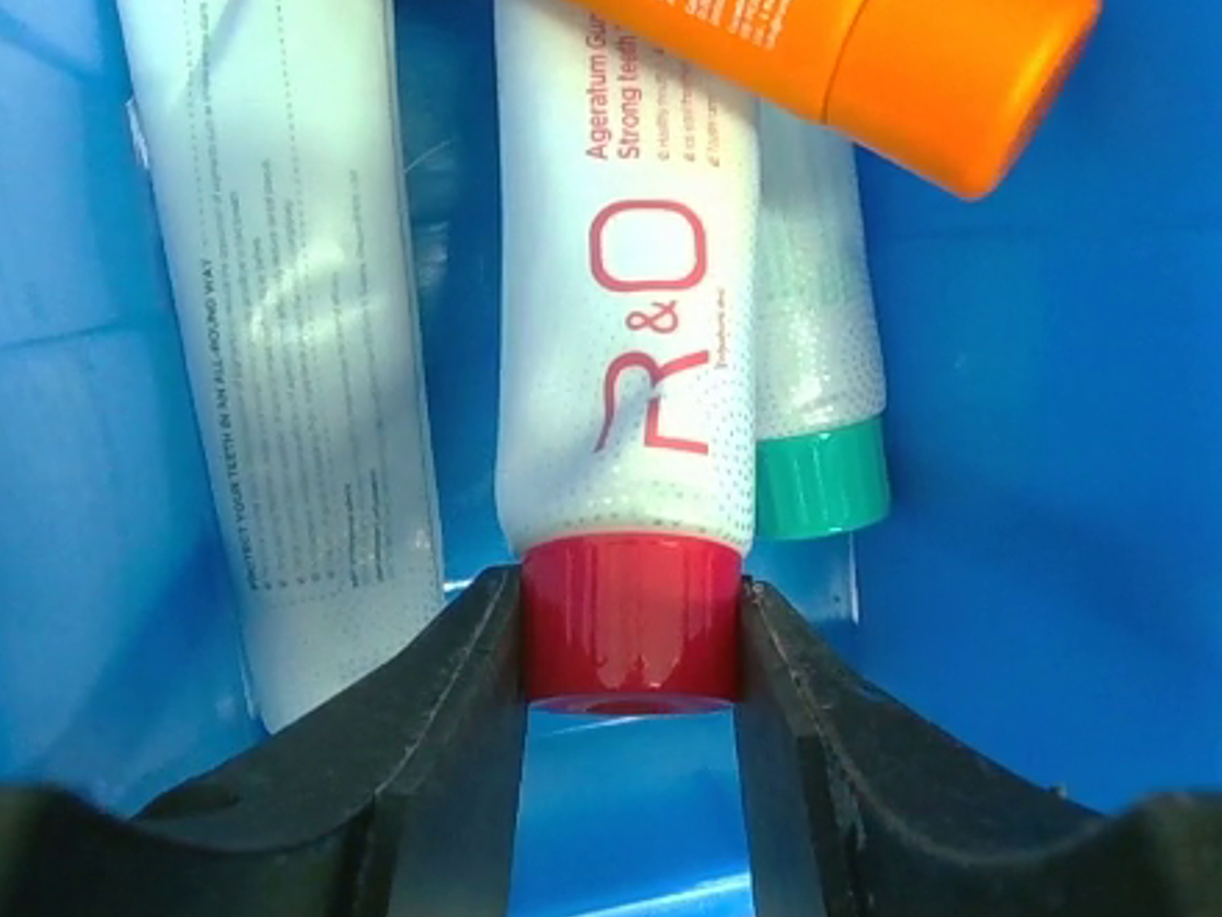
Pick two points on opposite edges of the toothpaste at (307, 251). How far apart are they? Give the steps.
True size ≈ 3.8 cm
Endpoints: (173, 278), (407, 231)
Apparent size = √((407 - 173)² + (278 - 231)²) = 239 px
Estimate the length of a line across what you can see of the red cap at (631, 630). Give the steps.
True size ≈ 2.1 cm
Endpoints: (631, 534), (631, 712)
Apparent size = 712 - 534 = 178 px
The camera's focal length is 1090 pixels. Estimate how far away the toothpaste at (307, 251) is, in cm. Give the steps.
Distance = focal length · true size / apparent size = 1090 · 3.8 / 239 = 17.3 cm
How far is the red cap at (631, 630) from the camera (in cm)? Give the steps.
Distance = focal length · true size / apparent size = 1090 · 2.1 / 178 = 12.9 cm
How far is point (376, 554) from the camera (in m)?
0.185
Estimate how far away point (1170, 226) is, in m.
0.126
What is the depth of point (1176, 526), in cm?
13.2
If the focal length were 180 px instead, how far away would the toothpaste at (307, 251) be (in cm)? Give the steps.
Distance = focal length · true size / apparent size = 180 · 3.8 / 239 = 2.9 cm
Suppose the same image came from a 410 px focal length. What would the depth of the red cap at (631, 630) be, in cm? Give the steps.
Distance = focal length · true size / apparent size = 410 · 2.1 / 178 = 4.8 cm
